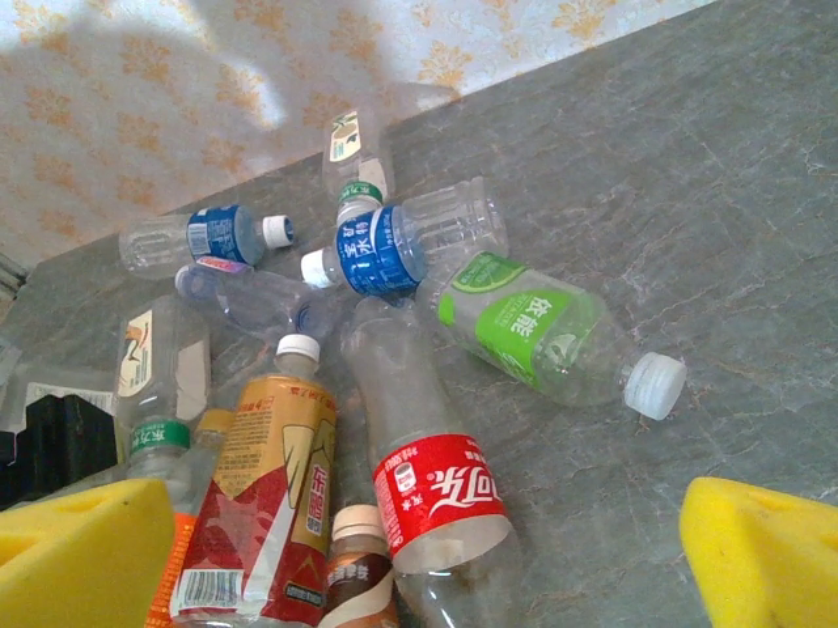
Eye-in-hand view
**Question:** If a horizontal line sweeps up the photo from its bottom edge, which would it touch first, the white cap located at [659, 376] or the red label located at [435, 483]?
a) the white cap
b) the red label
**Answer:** b

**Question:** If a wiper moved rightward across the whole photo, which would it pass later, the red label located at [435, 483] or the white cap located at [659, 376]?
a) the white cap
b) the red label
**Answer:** a

